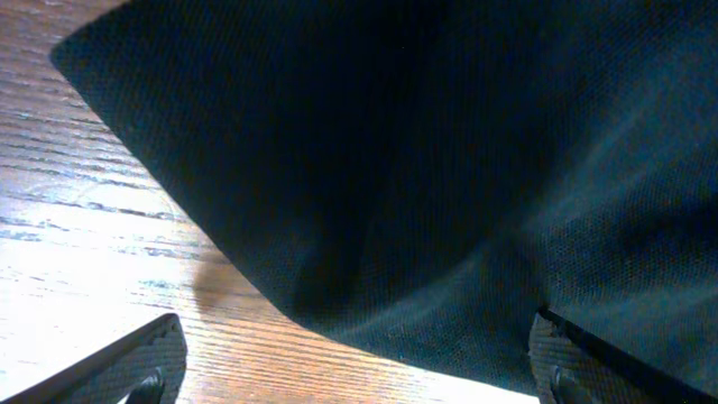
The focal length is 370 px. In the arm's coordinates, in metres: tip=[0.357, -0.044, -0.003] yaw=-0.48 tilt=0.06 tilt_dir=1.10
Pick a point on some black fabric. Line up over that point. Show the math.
Black fabric: at (434, 158)
Where the gripper would land: (356, 322)
Error right in the image ≈ 0.017 m
Error up in the image ≈ 0.045 m
Image right, in the arm's axes = (cos(yaw), sin(yaw)) = (cos(-0.48), sin(-0.48)) = (0.887, -0.462)
Image up, in the arm's axes = (-sin(yaw), cos(yaw)) = (0.462, 0.887)
Move = error right · image right + error up · image up = 0.017 · (0.887, -0.462) + 0.045 · (0.462, 0.887) = (0.036, 0.032) m
Target = tip + move = (0.357, -0.044) + (0.036, 0.032) = (0.393, -0.012) m
Distance to move = √(0.036² + 0.032²) = 0.048 m
Lined up to begin with (within 0.02 m)? 0.048 ≥ 0.02, so no
